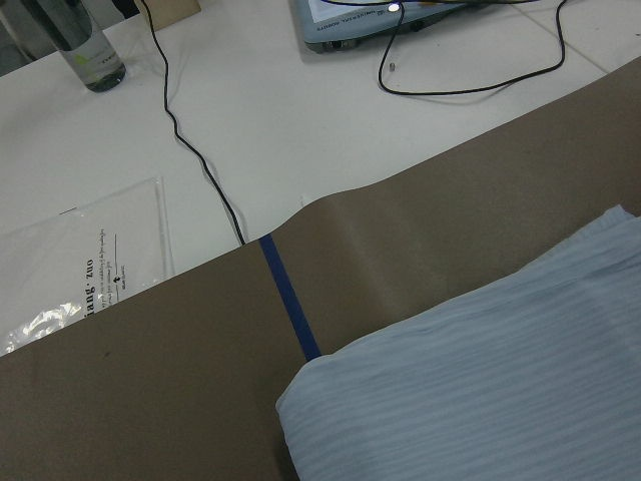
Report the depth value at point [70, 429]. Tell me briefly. Point [70, 429] appears at a camera distance of 303mm.
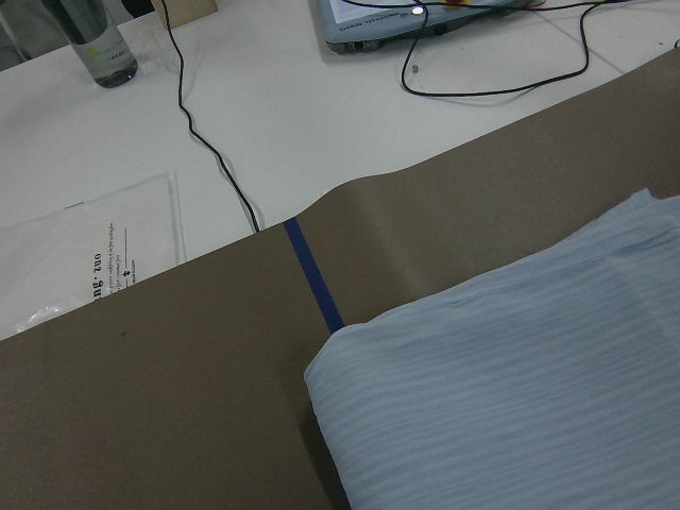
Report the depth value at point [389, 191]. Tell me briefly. Point [389, 191] appears at a camera distance of 365mm.
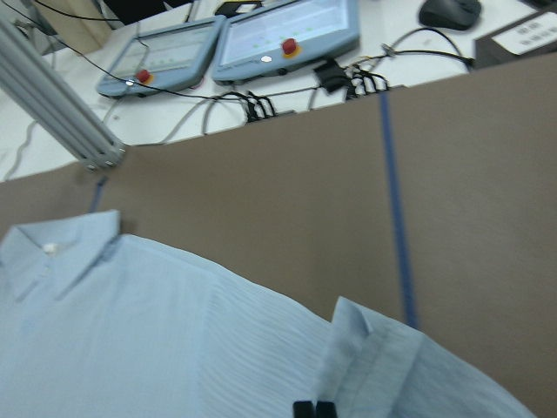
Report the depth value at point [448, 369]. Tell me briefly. Point [448, 369] appears at a camera distance of 248mm.
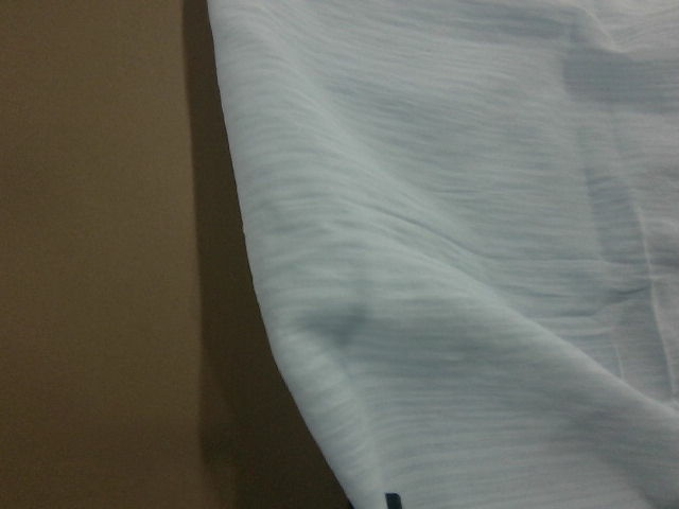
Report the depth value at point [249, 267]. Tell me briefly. Point [249, 267] appears at a camera distance of 183mm.
